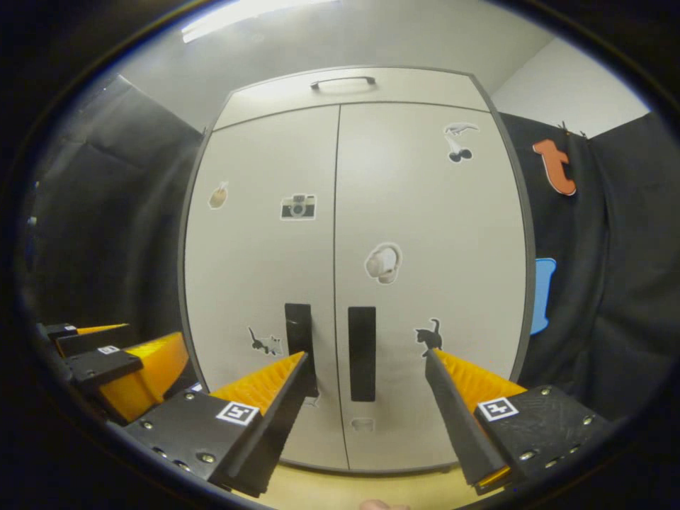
the single pale shoe cabinet at (407, 212) to point (241, 243) dist: 21.1 centimeters
more distant: point (207, 205) or point (532, 289): point (207, 205)
point (241, 243) distance from lens: 27.9 centimeters
the single pale shoe cabinet at (407, 212) range from camera: 24.5 centimeters
farther item, point (221, 219) vs point (524, 280): point (221, 219)
